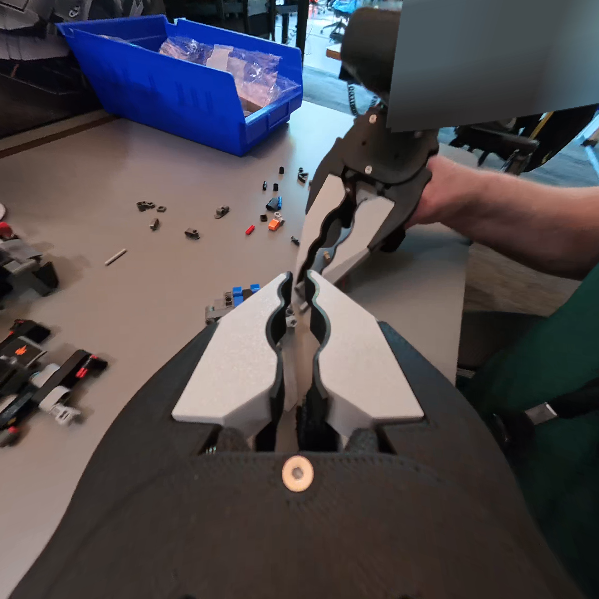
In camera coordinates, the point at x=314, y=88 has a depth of 117 inches.
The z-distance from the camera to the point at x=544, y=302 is 53 inches.
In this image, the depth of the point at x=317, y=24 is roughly 172 inches.
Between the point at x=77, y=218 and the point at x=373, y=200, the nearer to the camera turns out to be the point at x=373, y=200.
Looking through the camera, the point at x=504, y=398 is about 7 inches away.
